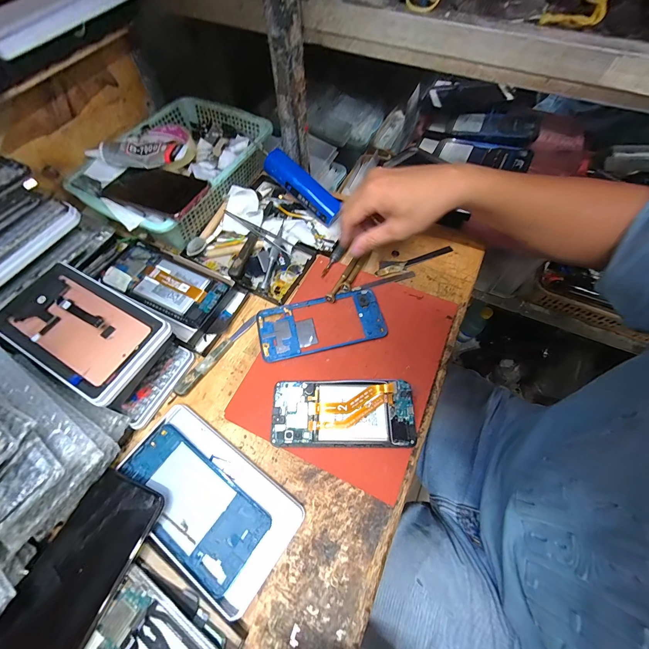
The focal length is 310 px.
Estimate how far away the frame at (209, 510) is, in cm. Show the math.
Opposite edges: (133, 453), (246, 562)
True size across the line of sight ≈ 15.5 cm
Size in the image = √((246 - 133)² + (562 - 453)²) = 157 px
Depth = focal length · true size / size in the image = 310 · 15.5 / 157 = 30.6 cm
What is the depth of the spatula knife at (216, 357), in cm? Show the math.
Opposite edges: (253, 316), (177, 395)
True size across the line of sight ≈ 13.7 cm
Size in the image = √((253 - 177)² + (395 - 316)²) = 110 px
Depth = focal length · true size / size in the image = 310 · 13.7 / 110 = 38.6 cm
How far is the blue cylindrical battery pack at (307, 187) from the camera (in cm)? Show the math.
Opposite edges: (267, 156), (338, 217)
True size across the line of sight ≈ 14.3 cm
Size in the image = √((338 - 267)² + (217 - 156)²) = 94 px
Depth = focal length · true size / size in the image = 310 · 14.3 / 94 = 47.2 cm
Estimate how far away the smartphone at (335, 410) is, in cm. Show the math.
Opposite edges: (272, 414), (414, 414)
True size across the line of sight ≈ 15.5 cm
Size in the image = 414 - 272 = 142 px
Depth = focal length · true size / size in the image = 310 · 15.5 / 142 = 33.8 cm
